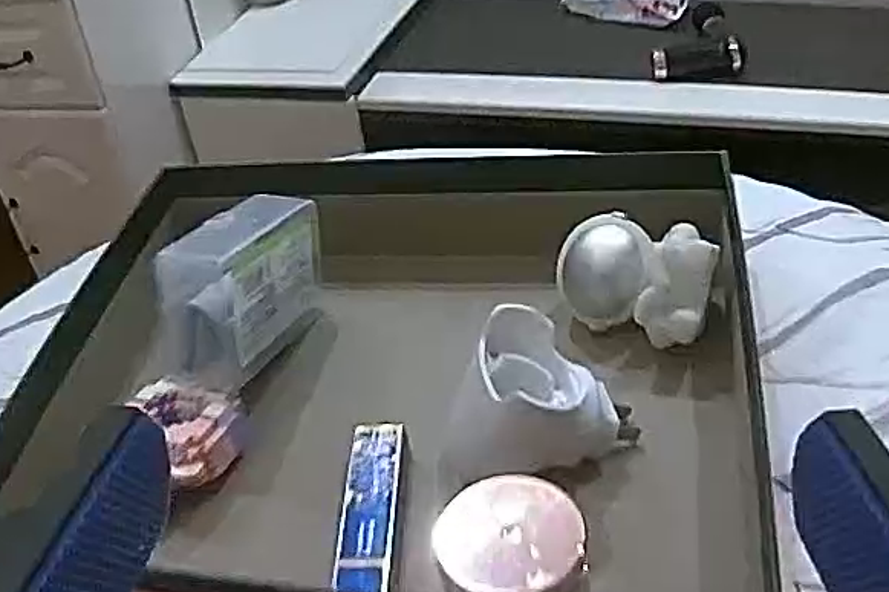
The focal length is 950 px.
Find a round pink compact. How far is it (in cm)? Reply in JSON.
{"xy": [510, 540], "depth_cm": 26.1}
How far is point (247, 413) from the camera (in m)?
0.372
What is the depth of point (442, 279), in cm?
45.0
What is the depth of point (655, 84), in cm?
122.1
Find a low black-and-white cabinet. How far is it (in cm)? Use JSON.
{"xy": [785, 77], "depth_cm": 120.8}
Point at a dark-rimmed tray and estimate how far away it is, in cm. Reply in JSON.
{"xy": [747, 352], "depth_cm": 31.8}
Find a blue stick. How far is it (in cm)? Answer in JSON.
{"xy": [372, 510], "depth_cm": 31.9}
